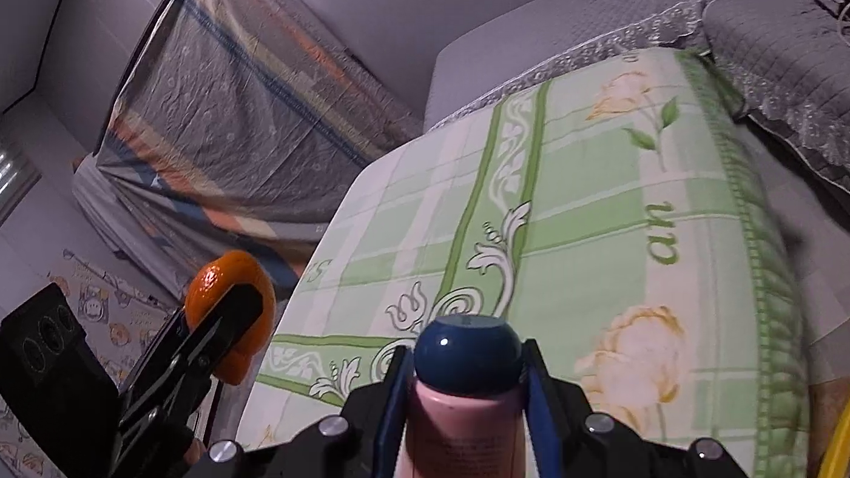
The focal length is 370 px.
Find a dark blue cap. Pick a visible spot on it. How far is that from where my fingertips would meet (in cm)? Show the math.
Where the fingertips would meet: at (467, 365), depth ≈ 12.9 cm
Dark blue cap: at (462, 355), depth ≈ 10.0 cm
Forward = object depth - fingertip depth = 10.0 - 12.9 = -2.9 cm
Right of the fingertips ≈ -0.2 cm
Down from the fingertips ≈ -1.1 cm
Distance = √(forward² + right² + down²) = √((-2.9)² + (-0.2)² + (-1.1)²) = 3.1 cm
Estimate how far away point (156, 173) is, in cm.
148.6
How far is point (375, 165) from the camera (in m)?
0.803
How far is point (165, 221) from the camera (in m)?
1.716
